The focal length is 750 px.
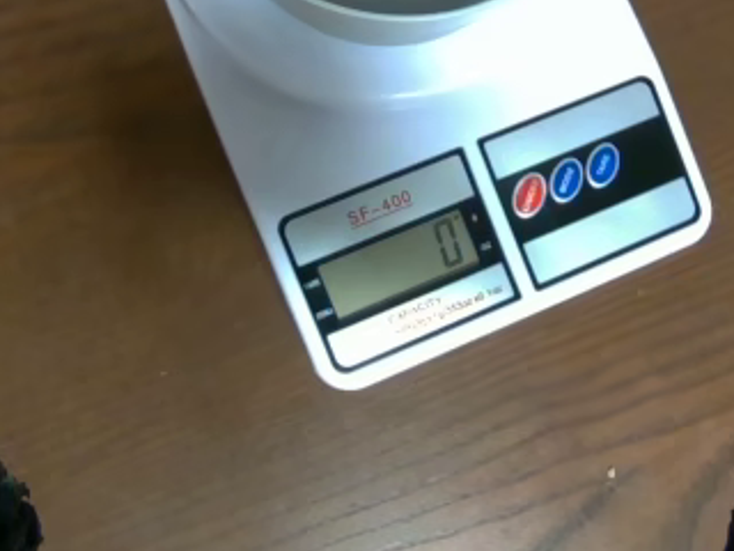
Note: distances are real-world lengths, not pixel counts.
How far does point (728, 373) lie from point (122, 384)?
8.49 inches

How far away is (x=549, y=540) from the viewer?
259 millimetres

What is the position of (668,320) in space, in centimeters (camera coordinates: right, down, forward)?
(11.1, 1.6, 27.1)

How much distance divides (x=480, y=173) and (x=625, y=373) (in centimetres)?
9.0

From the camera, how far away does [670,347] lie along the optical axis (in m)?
0.270

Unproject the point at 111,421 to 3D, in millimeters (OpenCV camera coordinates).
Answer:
(-86, 49, 254)

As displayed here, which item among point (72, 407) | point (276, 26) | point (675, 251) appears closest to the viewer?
point (276, 26)

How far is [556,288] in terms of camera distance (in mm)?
254

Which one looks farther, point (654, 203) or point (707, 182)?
point (707, 182)

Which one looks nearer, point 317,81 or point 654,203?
point 317,81

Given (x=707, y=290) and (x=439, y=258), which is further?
(x=707, y=290)

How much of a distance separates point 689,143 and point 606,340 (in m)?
0.083

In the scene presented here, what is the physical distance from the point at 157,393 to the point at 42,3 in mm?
147

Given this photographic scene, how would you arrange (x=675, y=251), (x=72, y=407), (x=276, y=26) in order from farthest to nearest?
(x=675, y=251), (x=72, y=407), (x=276, y=26)

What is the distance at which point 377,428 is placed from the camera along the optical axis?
25.9 centimetres

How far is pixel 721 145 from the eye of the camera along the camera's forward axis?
0.919ft

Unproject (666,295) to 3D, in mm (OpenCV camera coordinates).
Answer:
(111, 7, 272)

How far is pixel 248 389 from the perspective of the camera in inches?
10.17

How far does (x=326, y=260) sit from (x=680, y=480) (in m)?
0.149

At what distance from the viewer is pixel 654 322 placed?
270 mm

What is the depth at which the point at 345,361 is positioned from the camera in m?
0.246

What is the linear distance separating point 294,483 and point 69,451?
76mm

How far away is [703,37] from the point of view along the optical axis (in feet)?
0.933
